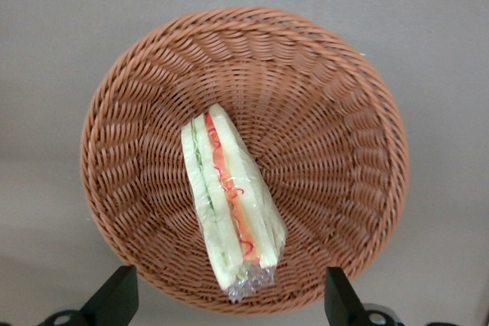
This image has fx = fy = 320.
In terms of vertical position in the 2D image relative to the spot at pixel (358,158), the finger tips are further down.
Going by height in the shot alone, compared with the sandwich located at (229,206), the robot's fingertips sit lower.
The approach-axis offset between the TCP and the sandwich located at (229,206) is 8.5 cm.
